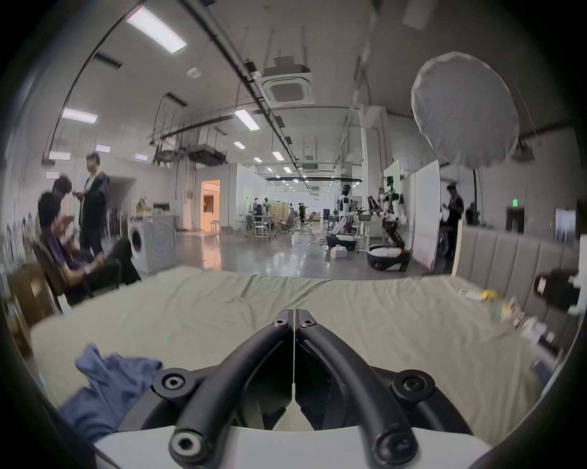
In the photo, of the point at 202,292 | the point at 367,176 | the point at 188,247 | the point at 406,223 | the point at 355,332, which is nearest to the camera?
the point at 355,332

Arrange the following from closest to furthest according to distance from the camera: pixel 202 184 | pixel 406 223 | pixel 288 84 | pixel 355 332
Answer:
pixel 355 332, pixel 288 84, pixel 406 223, pixel 202 184

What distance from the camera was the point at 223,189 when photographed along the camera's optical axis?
6.762 m

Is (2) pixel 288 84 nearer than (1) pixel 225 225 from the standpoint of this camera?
Yes

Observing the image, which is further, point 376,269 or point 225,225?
point 225,225

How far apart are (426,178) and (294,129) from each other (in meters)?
5.926

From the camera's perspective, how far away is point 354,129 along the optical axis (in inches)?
228.39

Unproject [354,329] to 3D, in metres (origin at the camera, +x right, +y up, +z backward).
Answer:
(0.205, -0.319, -0.511)

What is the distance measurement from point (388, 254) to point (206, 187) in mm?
7338

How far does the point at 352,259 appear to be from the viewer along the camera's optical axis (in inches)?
130.97

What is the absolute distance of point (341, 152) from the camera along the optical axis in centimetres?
702.1

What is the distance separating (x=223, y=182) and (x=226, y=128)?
230.4 centimetres

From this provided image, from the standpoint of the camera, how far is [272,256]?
11.526 ft

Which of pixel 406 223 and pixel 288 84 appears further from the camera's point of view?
pixel 406 223

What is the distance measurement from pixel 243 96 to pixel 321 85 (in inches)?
91.51

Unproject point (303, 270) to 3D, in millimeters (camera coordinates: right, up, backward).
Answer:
(149, -571, -2763)

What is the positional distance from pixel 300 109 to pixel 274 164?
284.4 centimetres

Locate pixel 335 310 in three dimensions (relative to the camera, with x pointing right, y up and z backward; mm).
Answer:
(165, -302, -640)

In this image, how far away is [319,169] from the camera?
7451 mm

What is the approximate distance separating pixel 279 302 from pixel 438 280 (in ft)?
3.280

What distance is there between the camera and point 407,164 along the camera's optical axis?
225.81 inches

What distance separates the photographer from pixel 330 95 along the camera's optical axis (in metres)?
4.386

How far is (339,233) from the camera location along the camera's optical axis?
4.163 metres
